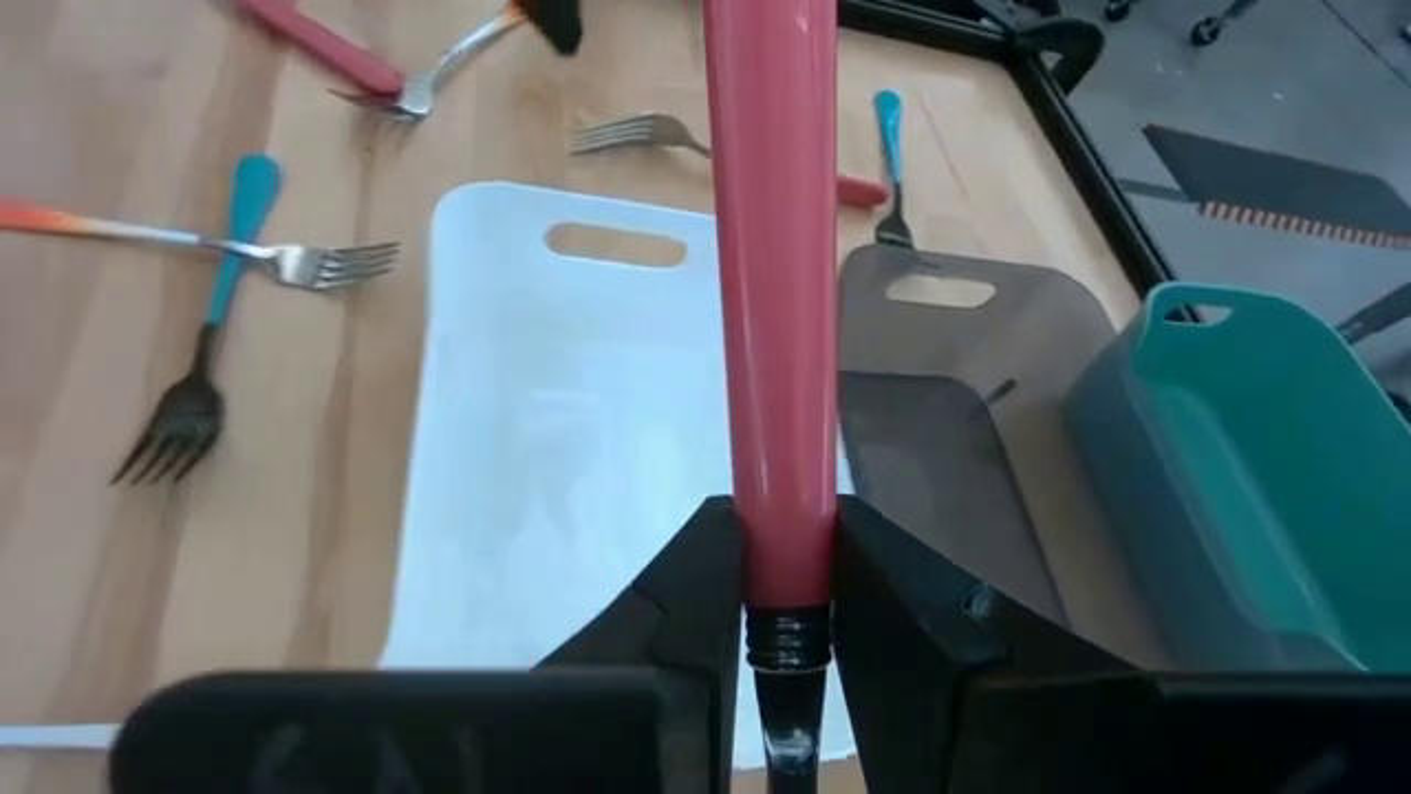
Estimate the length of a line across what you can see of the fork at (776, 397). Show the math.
Physical size: about 1.4 cm
Edges: (728, 397), (834, 397)
Size in pixels = 834 - 728 = 106 px
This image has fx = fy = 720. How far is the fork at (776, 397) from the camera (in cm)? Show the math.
Distance = focal length * physical size / size in pixels = 720 * 1.4 / 106 = 9.5 cm
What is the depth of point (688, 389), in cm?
32.6
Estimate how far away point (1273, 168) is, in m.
2.754
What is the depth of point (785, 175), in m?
0.087
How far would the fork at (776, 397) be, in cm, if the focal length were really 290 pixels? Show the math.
Distance = focal length * physical size / size in pixels = 290 * 1.4 / 106 = 3.8 cm
